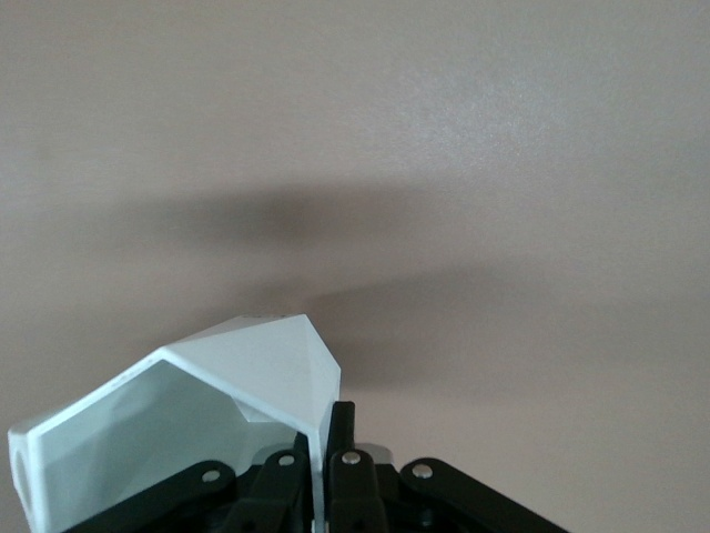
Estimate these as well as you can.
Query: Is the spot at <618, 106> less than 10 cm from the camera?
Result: no
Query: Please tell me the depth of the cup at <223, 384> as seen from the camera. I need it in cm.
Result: The depth is 13.3 cm.
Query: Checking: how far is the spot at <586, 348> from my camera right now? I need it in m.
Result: I'd say 0.237 m.
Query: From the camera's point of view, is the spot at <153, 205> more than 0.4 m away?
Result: no
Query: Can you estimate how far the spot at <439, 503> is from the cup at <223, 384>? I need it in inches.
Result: They're about 2.9 in apart.
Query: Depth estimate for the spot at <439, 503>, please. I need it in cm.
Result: The depth is 9.8 cm.
